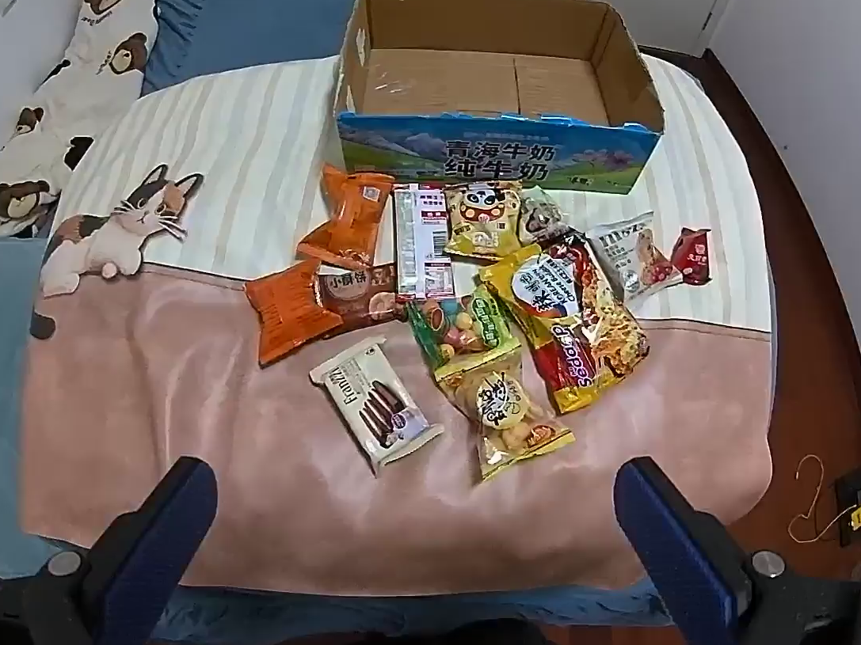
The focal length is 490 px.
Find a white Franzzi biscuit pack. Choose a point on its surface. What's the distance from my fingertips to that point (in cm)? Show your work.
Where the fingertips would meet: pixel (413, 440), depth ≈ 13.1 cm
White Franzzi biscuit pack: pixel (376, 407), depth ≈ 44.9 cm
Forward = object depth - fingertip depth = 44.9 - 13.1 = 31.8 cm
Right of the fingertips ≈ -3.5 cm
Down from the fingertips ≈ 5.3 cm
Straight-line distance = sqrt(forward^2 + right^2 + down^2) = sqrt(31.8^2 + (-3.5)^2 + 5.3^2) = 32.4 cm
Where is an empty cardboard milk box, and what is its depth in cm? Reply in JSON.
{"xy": [631, 52], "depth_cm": 48.2}
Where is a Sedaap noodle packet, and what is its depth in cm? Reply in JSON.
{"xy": [582, 324], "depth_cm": 46.6}
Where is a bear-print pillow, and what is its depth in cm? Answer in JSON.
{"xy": [91, 47], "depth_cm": 94.3}
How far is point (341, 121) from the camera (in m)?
0.438
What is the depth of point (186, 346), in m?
0.444
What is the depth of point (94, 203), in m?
0.493
